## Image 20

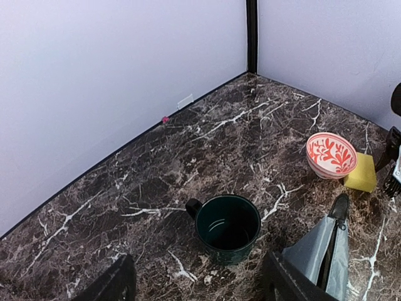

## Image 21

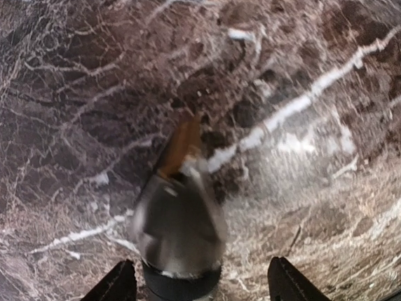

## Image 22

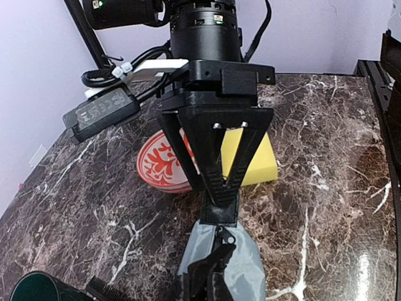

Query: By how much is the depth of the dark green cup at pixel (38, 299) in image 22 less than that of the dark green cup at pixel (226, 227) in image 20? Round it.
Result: 12 centimetres
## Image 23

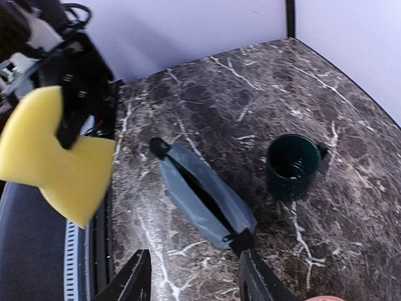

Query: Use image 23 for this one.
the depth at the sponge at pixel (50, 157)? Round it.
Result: Approximately 10 centimetres
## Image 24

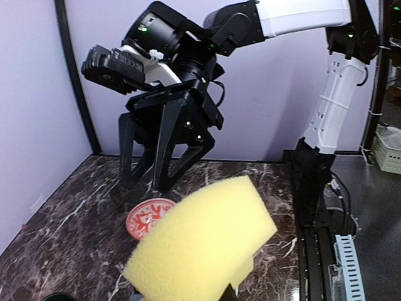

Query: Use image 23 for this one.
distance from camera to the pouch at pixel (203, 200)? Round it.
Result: Approximately 30 centimetres
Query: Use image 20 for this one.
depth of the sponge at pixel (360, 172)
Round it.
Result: Approximately 35 centimetres
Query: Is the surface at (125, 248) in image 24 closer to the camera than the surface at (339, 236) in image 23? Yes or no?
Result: No
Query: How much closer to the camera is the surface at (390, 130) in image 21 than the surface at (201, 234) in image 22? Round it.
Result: 9 centimetres
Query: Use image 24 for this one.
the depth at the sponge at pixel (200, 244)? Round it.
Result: Approximately 6 centimetres
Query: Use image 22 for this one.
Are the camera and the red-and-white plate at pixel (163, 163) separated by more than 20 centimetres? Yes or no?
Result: Yes
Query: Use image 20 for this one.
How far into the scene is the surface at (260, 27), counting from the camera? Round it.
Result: Approximately 70 centimetres
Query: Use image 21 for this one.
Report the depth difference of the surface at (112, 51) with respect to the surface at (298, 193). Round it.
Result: Approximately -2 centimetres
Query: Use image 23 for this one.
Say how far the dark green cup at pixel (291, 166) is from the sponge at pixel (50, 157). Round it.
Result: Approximately 38 centimetres
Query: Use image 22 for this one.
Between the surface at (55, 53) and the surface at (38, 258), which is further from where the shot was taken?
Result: The surface at (55, 53)
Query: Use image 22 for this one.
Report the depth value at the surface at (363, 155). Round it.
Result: Approximately 30 centimetres
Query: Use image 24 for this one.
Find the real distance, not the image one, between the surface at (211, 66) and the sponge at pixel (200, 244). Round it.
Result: Approximately 24 centimetres
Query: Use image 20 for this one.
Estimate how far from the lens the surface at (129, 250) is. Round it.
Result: Approximately 34 centimetres
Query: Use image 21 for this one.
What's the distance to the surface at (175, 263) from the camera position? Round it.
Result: Approximately 8 centimetres
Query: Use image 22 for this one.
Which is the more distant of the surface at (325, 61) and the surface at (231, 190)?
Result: The surface at (325, 61)
